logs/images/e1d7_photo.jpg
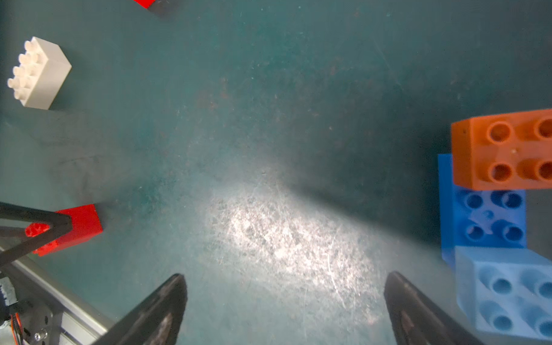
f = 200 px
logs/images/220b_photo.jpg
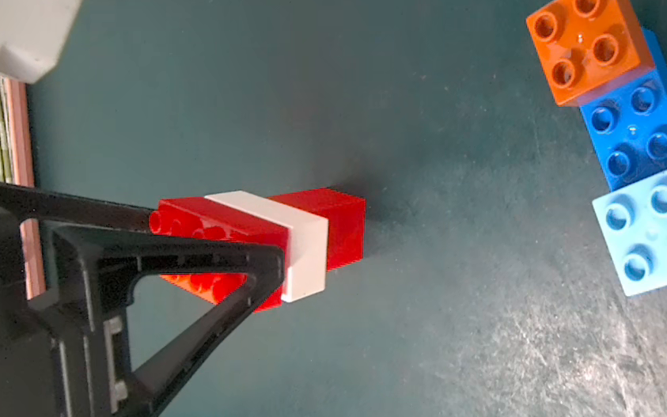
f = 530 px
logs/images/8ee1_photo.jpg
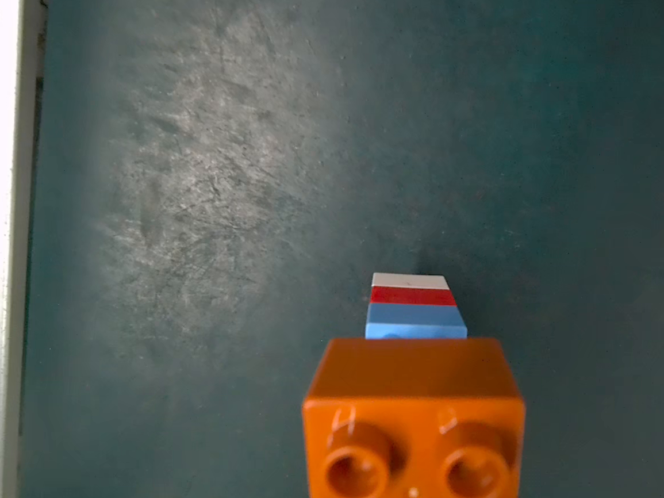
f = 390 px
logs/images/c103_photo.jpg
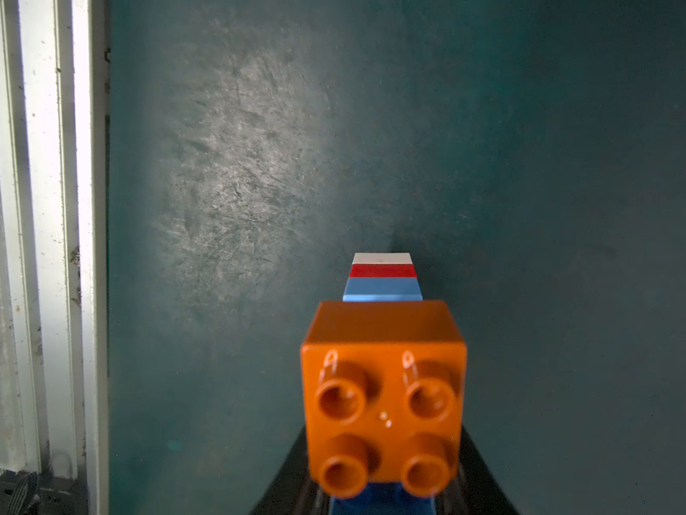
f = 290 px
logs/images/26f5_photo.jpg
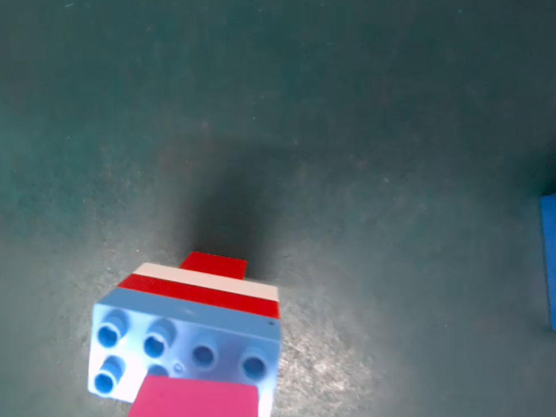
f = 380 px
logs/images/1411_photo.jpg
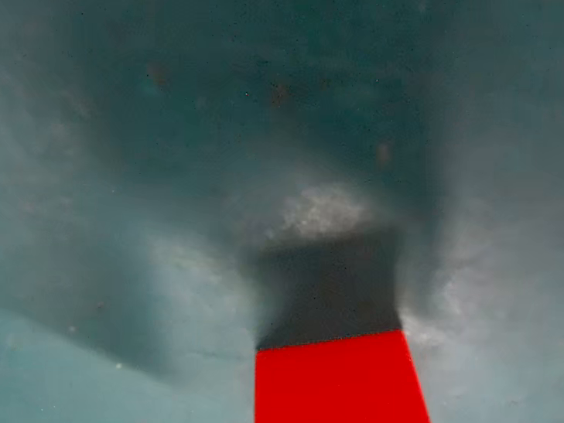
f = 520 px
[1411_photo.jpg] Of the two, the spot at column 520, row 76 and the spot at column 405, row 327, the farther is the spot at column 405, row 327.
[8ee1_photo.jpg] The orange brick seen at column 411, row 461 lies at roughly 5.6 cm from the camera.
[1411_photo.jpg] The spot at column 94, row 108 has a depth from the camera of 8.4 cm.
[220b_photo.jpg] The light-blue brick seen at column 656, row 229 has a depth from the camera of 14.7 cm.
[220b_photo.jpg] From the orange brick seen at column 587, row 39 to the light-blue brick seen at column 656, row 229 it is 6.2 cm.
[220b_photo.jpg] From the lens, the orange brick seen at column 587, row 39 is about 15.8 cm away.
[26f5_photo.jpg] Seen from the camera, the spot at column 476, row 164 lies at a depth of 22.2 cm.
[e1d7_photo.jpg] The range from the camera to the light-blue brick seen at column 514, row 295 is 9.3 cm.
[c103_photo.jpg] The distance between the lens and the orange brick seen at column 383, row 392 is 5.7 cm.
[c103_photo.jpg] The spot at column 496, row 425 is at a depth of 23.8 cm.
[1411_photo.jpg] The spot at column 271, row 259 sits 9.7 cm from the camera.
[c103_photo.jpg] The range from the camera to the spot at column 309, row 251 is 21.4 cm.
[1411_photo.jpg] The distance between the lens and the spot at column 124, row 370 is 11.1 cm.
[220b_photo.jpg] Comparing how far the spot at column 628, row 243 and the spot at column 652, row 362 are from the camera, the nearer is the spot at column 628, row 243.
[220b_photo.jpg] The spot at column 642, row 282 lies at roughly 14.9 cm from the camera.
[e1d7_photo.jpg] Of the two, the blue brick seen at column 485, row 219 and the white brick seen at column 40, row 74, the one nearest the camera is the blue brick.
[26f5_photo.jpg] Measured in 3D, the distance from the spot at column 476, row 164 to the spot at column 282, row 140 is 9.3 cm.
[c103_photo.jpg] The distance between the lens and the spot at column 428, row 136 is 18.6 cm.
